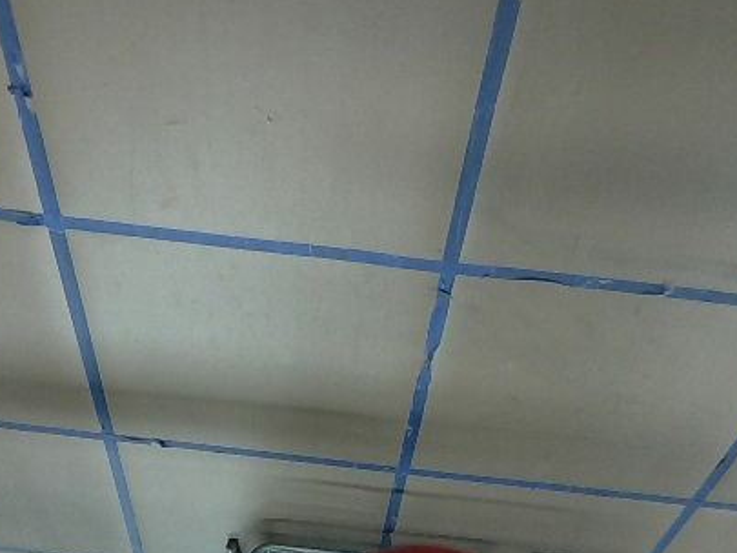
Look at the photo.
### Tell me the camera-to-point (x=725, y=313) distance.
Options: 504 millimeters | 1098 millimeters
504 millimeters

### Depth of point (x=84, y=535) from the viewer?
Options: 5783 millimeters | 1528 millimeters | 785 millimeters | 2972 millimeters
785 millimeters

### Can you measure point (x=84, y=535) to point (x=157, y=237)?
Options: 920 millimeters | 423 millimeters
423 millimeters

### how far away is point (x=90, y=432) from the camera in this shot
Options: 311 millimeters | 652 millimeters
652 millimeters

